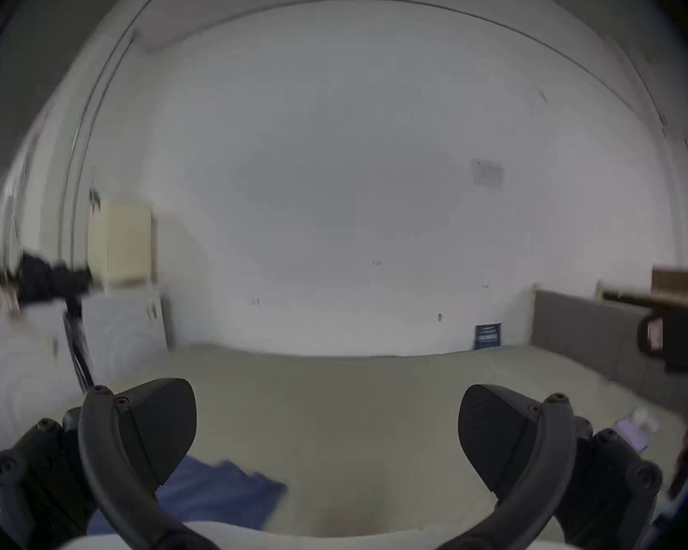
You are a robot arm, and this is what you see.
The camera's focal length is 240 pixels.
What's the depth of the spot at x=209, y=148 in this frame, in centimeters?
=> It's about 119.7 cm away.
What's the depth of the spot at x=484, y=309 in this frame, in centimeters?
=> It's about 113.2 cm away.
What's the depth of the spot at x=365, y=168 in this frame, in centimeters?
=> It's about 113.3 cm away.
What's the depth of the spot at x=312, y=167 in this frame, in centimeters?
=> It's about 115.7 cm away.
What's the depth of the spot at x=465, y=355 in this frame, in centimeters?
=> It's about 99.4 cm away.
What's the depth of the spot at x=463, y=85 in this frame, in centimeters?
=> It's about 101.7 cm away.
